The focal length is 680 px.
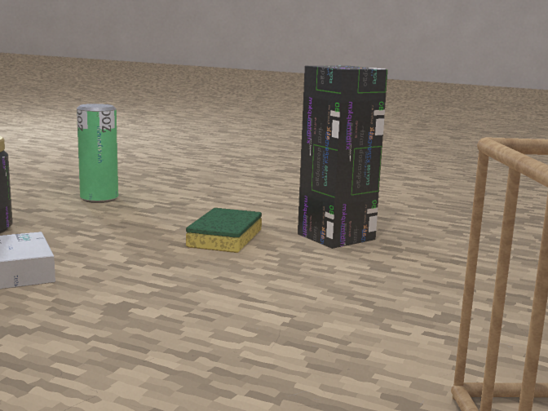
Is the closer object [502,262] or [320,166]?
[502,262]

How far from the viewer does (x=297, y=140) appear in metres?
1.581

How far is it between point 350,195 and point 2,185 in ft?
1.327

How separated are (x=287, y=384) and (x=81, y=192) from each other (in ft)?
1.883

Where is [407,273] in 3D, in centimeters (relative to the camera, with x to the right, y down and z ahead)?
(14.2, 7.3, 72.3)

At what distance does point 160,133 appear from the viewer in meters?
1.615

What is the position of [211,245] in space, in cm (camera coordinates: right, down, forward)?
(-7.1, 4.5, 77.6)

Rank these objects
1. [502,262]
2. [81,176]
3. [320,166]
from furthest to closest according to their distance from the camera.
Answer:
[81,176]
[320,166]
[502,262]

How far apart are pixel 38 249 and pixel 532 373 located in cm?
49.0

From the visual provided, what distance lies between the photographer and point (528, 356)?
350 mm

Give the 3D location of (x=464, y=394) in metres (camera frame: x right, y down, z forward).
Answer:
(0.129, 0.128, 0.458)

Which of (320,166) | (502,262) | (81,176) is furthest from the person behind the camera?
(81,176)

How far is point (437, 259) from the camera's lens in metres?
0.771

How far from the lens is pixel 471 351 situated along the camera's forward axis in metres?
0.547

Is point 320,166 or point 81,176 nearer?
point 320,166

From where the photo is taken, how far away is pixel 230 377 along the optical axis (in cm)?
49.6

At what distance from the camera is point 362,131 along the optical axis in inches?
30.88

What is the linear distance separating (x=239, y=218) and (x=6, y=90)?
1.933 m

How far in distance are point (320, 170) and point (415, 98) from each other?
2084mm

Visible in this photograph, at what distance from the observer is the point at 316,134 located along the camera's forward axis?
79.5 centimetres

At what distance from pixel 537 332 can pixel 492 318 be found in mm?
58

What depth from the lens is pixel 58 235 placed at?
816 millimetres
